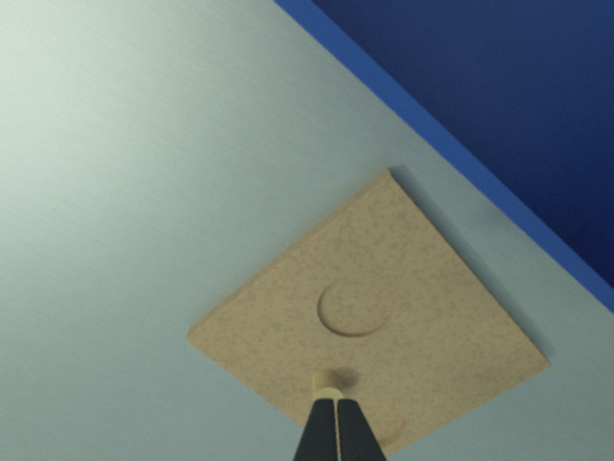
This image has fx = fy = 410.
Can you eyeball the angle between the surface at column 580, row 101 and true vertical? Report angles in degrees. 90
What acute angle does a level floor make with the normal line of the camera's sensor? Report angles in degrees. 64
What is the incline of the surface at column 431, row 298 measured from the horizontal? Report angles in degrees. 0
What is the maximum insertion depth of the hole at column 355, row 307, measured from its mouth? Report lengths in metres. 0.003
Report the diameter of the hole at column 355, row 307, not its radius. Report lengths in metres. 0.041
